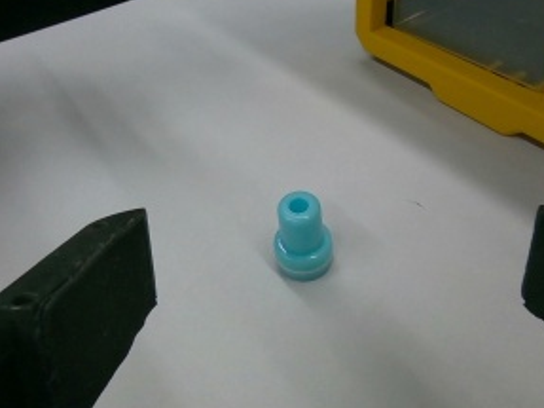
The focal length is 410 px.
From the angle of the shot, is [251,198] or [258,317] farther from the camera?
[251,198]

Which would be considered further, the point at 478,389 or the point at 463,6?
the point at 463,6

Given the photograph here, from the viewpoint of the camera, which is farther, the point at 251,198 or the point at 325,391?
the point at 251,198

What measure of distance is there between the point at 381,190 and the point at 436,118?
7.0cm

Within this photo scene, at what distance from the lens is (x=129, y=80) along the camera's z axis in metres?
0.313

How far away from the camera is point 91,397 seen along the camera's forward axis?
6.7 cm

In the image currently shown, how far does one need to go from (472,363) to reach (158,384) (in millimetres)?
119

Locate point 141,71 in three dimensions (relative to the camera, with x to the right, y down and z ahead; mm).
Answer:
(-99, -101, 319)

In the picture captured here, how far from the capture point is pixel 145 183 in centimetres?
23.5

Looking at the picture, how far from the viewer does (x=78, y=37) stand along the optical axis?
0.370 meters

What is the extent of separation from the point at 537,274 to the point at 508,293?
94 millimetres

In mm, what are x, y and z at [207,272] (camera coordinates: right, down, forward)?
(-29, 31, 191)

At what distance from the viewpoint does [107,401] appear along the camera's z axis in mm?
158

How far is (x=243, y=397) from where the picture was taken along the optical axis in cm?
15.2

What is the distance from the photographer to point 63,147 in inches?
10.54

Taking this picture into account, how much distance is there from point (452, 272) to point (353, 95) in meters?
0.140

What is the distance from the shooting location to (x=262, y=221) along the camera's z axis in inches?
8.12

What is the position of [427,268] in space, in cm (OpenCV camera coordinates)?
(6.8, 2.8, 17.6)

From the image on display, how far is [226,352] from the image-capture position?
0.540 feet

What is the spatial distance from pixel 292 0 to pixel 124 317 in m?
0.368

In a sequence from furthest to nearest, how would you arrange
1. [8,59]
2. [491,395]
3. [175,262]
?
[8,59] → [175,262] → [491,395]

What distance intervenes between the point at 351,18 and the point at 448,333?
0.277 meters

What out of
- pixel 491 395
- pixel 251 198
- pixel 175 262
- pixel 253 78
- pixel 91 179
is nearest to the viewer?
pixel 491 395
